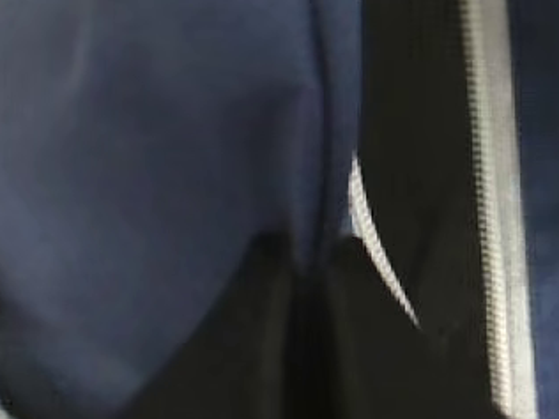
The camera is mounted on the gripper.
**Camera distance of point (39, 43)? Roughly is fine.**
approximately 15 centimeters

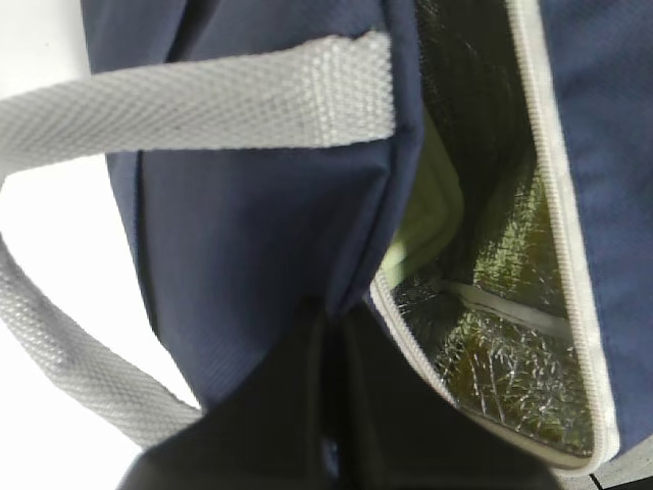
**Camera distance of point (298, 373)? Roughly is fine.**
approximately 8 centimeters

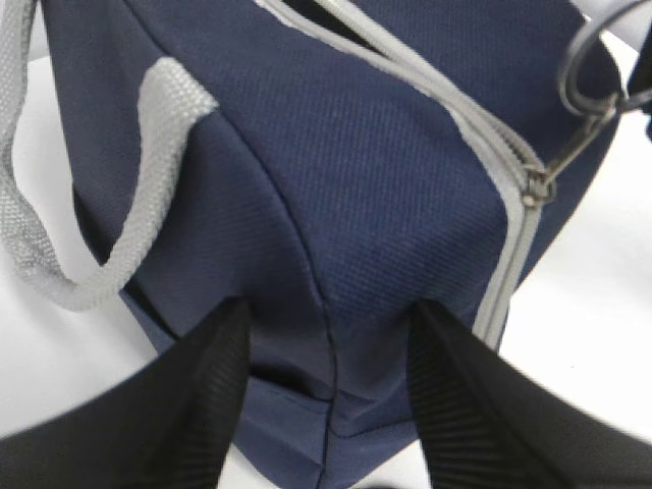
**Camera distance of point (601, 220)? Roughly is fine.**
approximately 40 centimeters

